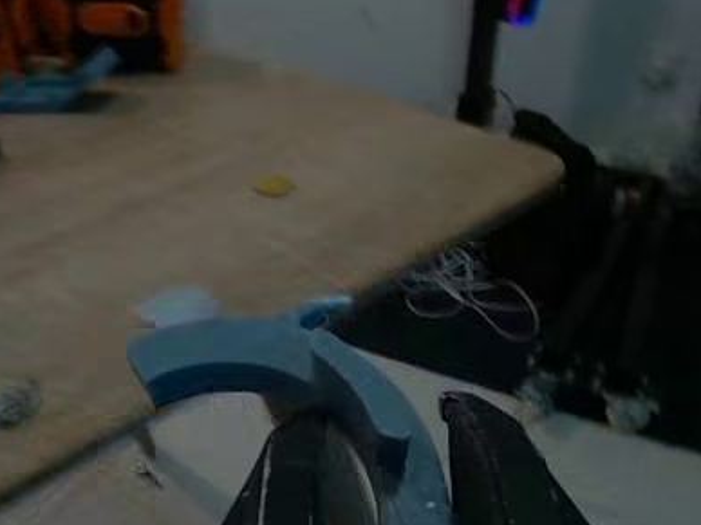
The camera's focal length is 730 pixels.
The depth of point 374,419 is 3.8 inches.
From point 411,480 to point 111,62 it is 20.2 inches.
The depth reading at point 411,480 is 3.6 inches.
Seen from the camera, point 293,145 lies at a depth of 17.8 inches.
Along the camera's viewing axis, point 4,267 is 13.3 inches out.
